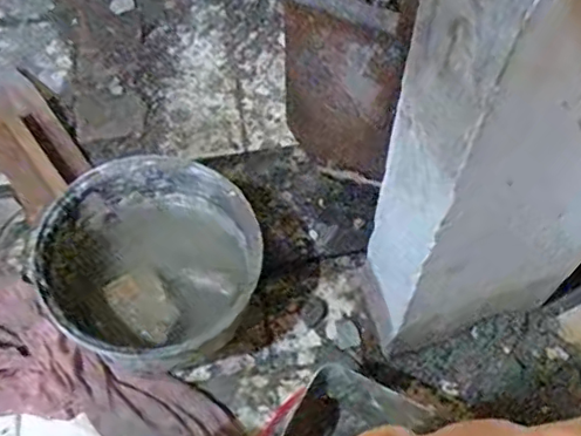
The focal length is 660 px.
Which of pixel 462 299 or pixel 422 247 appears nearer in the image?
pixel 422 247

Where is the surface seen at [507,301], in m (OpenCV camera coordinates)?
(0.247, 0.095, 0.743)

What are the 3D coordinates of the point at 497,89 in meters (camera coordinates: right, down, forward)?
(0.109, -0.068, 0.344)

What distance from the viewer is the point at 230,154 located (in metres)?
0.937

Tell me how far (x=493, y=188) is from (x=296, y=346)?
0.434 metres

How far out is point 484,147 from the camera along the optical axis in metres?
0.395

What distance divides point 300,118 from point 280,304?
0.782 ft

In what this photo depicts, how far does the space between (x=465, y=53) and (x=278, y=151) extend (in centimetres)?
58.9

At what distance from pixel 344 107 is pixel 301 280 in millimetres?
242

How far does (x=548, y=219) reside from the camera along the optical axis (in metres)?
0.536

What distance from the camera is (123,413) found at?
0.783 meters

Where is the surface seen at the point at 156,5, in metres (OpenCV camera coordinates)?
(-0.222, -0.352, 1.107)

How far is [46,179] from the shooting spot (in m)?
0.954

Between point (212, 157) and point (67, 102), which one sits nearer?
point (212, 157)

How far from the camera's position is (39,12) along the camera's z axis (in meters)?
1.098

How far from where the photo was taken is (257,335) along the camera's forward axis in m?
0.839

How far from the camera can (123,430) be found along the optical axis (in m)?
0.781

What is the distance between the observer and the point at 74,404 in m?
0.784

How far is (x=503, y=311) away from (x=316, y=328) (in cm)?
22.9

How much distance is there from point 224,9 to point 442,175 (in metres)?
0.729

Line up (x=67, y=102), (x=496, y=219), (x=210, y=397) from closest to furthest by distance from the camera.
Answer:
1. (x=496, y=219)
2. (x=210, y=397)
3. (x=67, y=102)

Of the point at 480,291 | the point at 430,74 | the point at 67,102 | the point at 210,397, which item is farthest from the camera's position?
the point at 67,102
